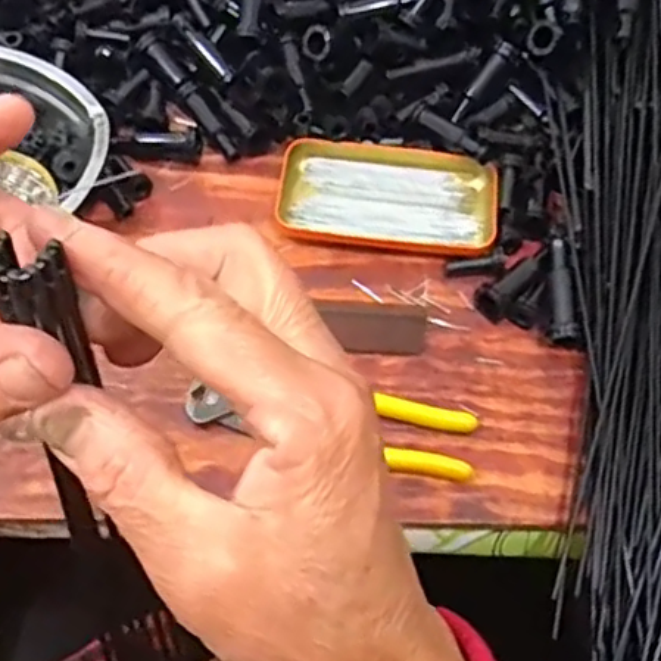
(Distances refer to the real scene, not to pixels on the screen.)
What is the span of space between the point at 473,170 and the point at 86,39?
295mm

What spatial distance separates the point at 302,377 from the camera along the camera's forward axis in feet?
0.67

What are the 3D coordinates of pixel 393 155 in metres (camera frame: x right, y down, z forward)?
(0.045, -0.124, 0.575)

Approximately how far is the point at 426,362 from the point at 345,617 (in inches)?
12.58

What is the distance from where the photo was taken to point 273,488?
0.20 meters

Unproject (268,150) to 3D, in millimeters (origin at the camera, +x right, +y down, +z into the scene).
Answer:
(-45, -130, 588)

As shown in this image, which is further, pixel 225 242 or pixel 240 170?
pixel 240 170

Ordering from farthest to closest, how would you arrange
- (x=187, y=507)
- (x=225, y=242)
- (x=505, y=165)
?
(x=505, y=165) > (x=225, y=242) > (x=187, y=507)

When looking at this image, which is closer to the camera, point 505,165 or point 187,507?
point 187,507

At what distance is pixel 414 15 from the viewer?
22.87 inches

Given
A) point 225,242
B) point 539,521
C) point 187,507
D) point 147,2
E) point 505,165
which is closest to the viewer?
point 187,507

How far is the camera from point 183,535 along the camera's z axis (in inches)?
7.68

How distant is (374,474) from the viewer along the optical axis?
0.21 m

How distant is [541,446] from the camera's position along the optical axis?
0.49 metres

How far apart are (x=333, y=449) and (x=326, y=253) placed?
0.36 meters

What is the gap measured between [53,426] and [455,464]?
30.6 cm

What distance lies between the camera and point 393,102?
59.4cm

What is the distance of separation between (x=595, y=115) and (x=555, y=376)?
0.617 ft

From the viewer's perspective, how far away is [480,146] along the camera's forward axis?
1.790 feet

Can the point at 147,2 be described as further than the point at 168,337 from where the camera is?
Yes

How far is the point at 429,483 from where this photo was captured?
0.48 meters

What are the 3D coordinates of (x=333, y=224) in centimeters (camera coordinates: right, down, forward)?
(0.2, -7.2, 55.6)
